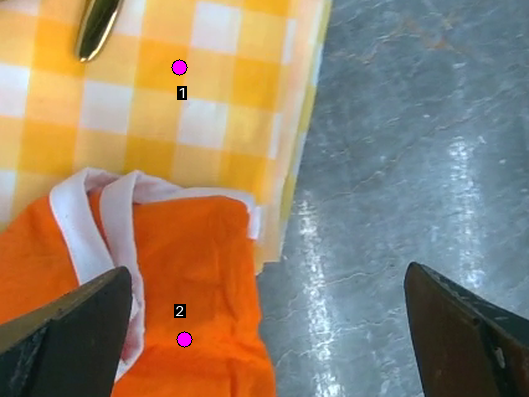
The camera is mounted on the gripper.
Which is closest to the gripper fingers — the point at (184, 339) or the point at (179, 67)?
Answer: point at (184, 339)
